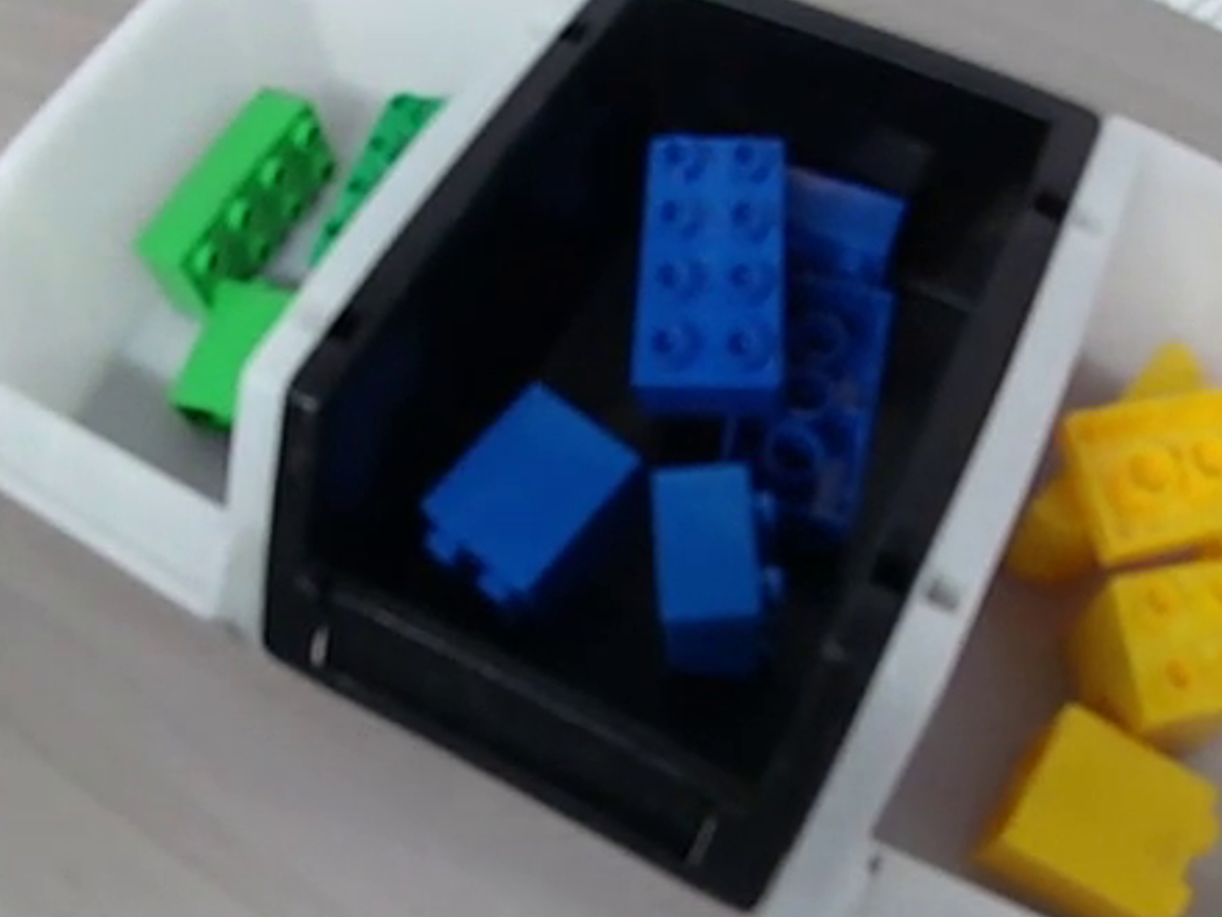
Shifting my gaze from the yellow brick at 1165,651 to the blue brick at 709,268 in this shot, do my eyes move right or left?
A) left B) right
Answer: A)
A lid slides in horizontally and hides the blue brick at 709,268 only after hiding the yellow lego at 1103,826. From which side of the image does it enter: right or left?
A) left B) right
Answer: B)
After the wrist spins the camera 360 degrees about its viewing axis, where does the yellow brick at 1165,651 appear, left or right?
A) right B) left
Answer: A)
